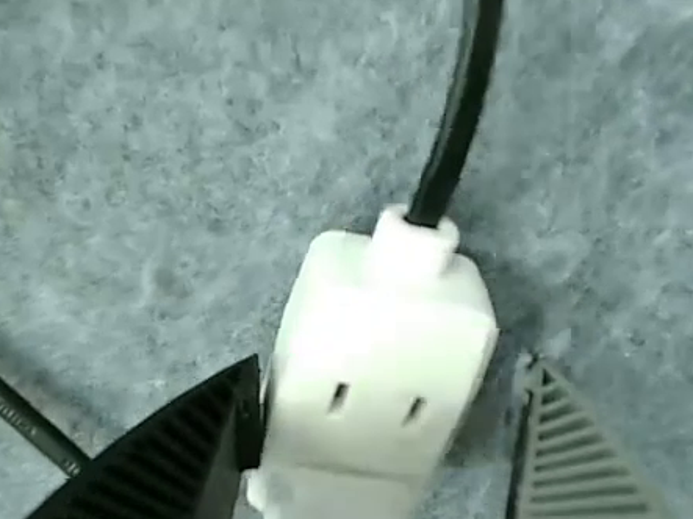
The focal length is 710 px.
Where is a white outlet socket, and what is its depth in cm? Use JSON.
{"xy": [384, 357], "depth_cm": 10.4}
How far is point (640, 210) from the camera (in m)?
0.118
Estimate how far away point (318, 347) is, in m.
0.105
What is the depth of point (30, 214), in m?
0.121
